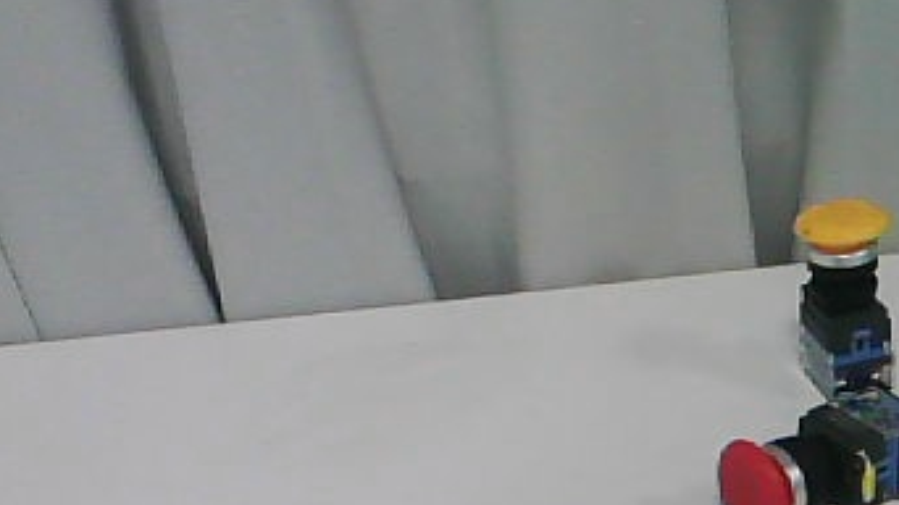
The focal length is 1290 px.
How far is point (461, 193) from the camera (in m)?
0.67
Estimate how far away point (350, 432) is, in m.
0.57
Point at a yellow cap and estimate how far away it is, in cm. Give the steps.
Position in the image: (842, 227)
Edges: (798, 233), (889, 220)
Span in pixels = √((889 − 798)² + (233 − 220)²) = 92 px
Physical span ≈ 3.7 cm
Depth = focal length × physical span / span in pixels = 1290 × 3.7 / 92 = 51.9 cm
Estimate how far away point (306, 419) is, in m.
0.58
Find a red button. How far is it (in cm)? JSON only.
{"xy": [753, 480], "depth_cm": 44.8}
